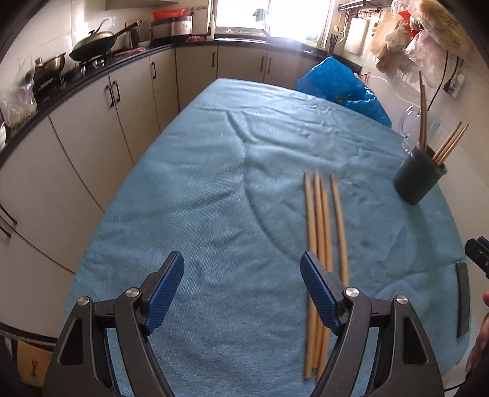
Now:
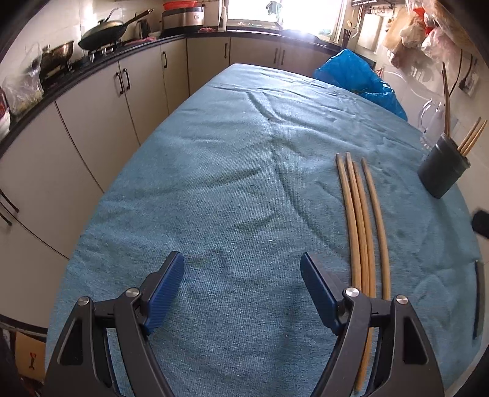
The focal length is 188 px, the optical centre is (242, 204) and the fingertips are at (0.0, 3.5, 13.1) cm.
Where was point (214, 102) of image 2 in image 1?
[196, 124]
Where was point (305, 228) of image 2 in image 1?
[267, 243]
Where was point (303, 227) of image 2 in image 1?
[266, 242]
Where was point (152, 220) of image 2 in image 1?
[143, 238]
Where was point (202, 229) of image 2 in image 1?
[183, 245]
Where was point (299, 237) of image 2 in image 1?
[262, 251]
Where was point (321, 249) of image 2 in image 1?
[281, 260]
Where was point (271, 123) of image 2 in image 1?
[245, 145]
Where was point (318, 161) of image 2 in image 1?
[285, 181]
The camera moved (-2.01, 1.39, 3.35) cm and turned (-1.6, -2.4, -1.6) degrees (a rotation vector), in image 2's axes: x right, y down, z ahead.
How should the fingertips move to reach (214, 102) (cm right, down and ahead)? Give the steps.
Match in image 1: (196, 124)
Lens distortion: too large to triangulate
Depth by eye ≈ 26.0 cm
Right of the camera ≈ -4.4 cm
Down from the camera ≈ -15.9 cm
From the fingertips = (right, down, depth) - fingertips = (-4.4, -15.9, 26.0) - (0.0, 3.5, 13.1) = (-4.4, -19.4, 12.9) cm
Between the fingers? no
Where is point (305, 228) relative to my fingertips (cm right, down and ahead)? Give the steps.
Match in image 1: (267, 243)
Lens distortion: too large to triangulate
Depth by eye ≈ 14.7 cm
Right of the camera ≈ 5.1 cm
Down from the camera ≈ 2.0 cm
From the fingertips = (right, down, depth) - fingertips = (5.1, 2.0, 14.7) - (0.0, 3.5, 13.1) = (5.1, -1.5, 1.6) cm
Between the fingers? no
